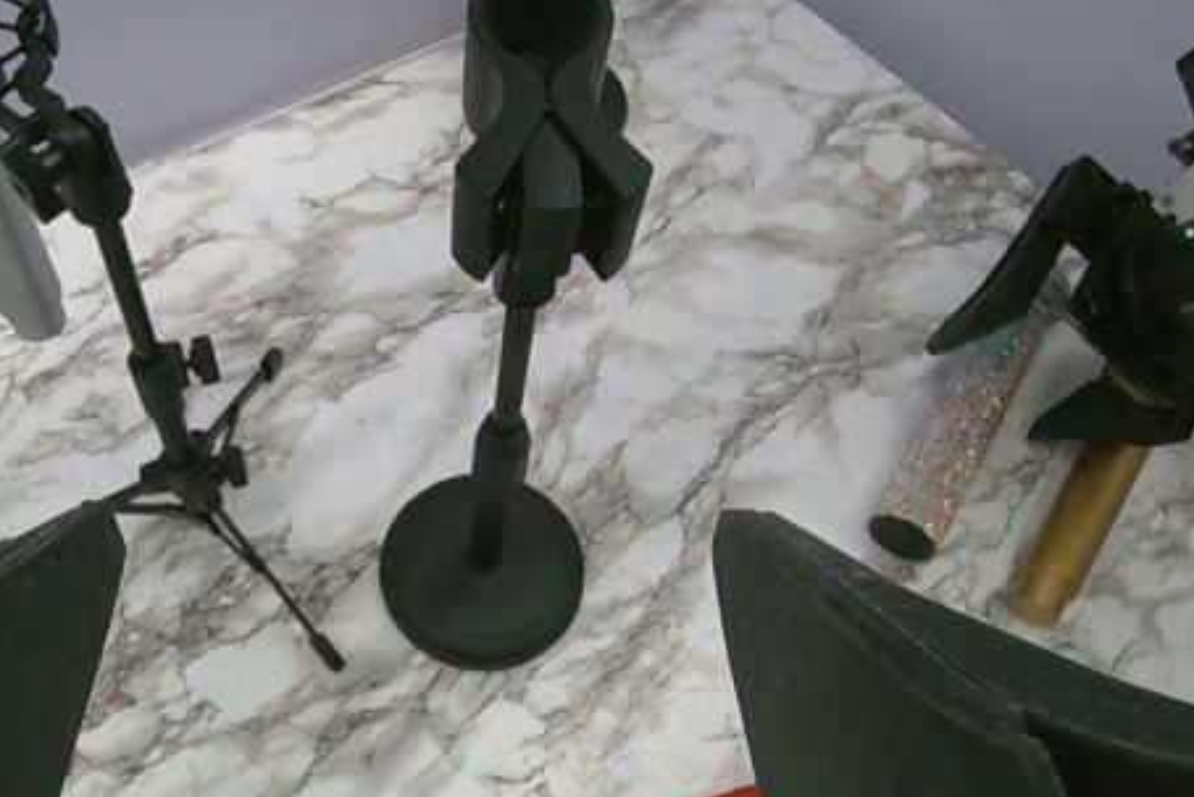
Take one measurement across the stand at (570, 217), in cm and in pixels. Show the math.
Physical size ~ 5.1 cm
Opposite edges: (456, 200), (636, 228)
Size in pixels = sqrt((636 - 456)**2 + (228 - 200)**2) = 182 px
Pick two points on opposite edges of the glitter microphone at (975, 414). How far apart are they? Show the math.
Physical size ~ 4.0 cm
Opposite edges: (936, 394), (997, 426)
Size in pixels = sqrt((997 - 936)**2 + (426 - 394)**2) = 69 px
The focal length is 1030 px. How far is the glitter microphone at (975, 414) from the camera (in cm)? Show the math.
Depth = focal length * physical size / size in pixels = 1030 * 4.0 / 69 = 59.7 cm
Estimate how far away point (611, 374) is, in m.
0.64
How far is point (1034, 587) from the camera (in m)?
0.55
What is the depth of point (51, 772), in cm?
12.5
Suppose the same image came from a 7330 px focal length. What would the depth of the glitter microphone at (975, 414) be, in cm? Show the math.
Depth = focal length * physical size / size in pixels = 7330 * 4.0 / 69 = 424.9 cm
